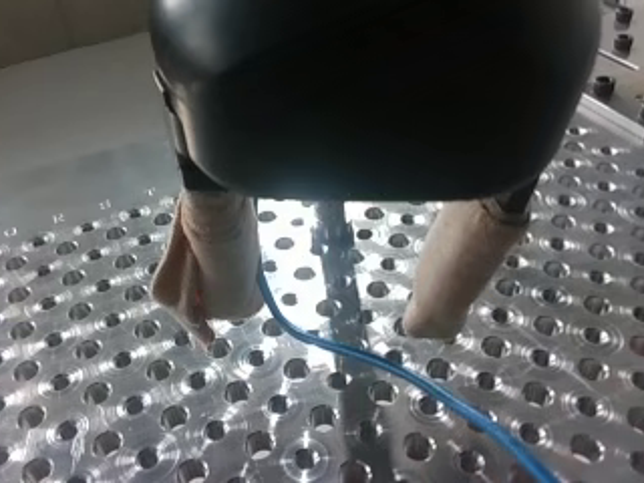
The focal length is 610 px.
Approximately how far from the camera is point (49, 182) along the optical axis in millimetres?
286

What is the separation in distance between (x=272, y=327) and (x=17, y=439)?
0.08m

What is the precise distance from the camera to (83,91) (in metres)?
1.95

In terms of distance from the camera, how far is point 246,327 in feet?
0.68

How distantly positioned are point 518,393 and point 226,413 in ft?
0.28

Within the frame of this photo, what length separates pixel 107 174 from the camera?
11.33 inches

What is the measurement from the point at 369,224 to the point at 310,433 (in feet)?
0.32

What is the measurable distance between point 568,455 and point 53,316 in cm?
17.3

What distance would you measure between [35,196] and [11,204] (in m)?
0.01

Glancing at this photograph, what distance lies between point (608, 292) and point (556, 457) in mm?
70

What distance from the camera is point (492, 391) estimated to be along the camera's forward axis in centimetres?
18.2

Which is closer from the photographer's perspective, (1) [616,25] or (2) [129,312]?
(2) [129,312]

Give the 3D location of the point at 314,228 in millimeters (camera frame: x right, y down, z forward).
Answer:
(-3, -5, 246)

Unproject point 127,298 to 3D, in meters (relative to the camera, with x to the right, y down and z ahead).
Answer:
(-0.072, 0.021, 0.224)

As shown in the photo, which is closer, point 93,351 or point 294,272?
point 93,351

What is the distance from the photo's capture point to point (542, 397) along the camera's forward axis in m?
0.18

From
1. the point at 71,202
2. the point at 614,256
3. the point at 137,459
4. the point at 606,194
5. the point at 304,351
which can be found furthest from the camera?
the point at 71,202

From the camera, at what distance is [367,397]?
182mm

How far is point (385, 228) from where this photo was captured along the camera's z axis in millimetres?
244

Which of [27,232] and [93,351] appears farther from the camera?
[27,232]

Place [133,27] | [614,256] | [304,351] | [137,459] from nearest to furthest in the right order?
[137,459], [304,351], [614,256], [133,27]

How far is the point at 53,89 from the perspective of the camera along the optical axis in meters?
1.97

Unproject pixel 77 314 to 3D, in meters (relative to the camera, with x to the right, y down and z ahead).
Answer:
(-0.088, 0.027, 0.219)
